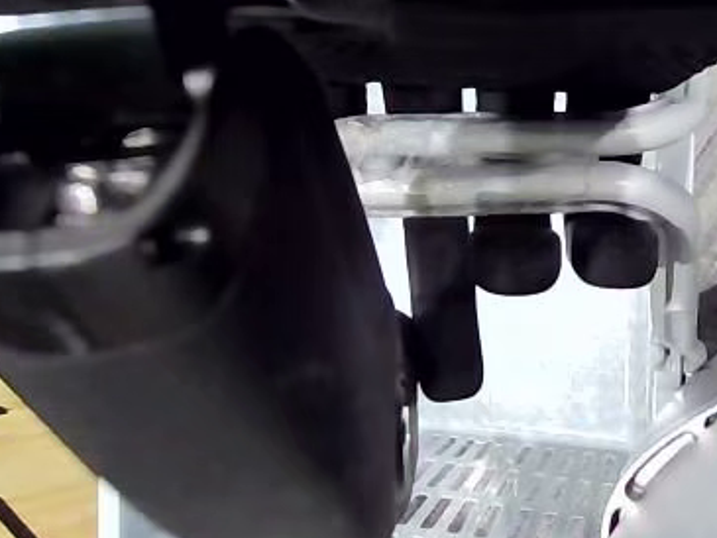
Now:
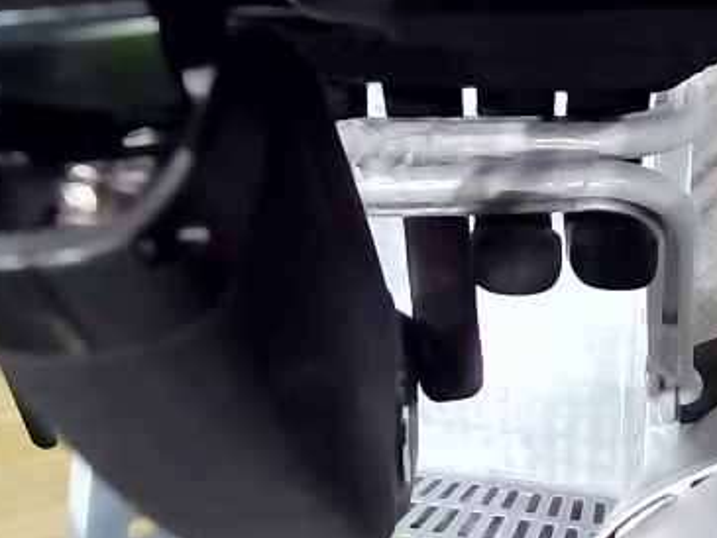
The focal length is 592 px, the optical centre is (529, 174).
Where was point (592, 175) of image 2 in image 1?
moved
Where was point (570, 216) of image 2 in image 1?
on the gripper
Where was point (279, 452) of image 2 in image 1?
on the gripper
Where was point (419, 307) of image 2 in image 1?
on the gripper
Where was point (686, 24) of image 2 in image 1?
on the gripper
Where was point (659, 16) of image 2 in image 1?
on the gripper
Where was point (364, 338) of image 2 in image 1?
on the gripper
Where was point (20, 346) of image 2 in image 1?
on the gripper
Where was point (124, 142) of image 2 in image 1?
on the gripper
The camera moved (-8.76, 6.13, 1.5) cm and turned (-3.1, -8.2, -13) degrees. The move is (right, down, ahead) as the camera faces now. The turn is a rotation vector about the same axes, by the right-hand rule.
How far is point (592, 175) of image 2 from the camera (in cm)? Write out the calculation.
Match in image 1: it moved, so can't triangulate
Estimated depth ≈ 9.3 cm
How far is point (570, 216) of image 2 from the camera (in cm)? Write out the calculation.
Match in image 1: it moves with the camera, so can't triangulate
Estimated depth ≈ 11.0 cm
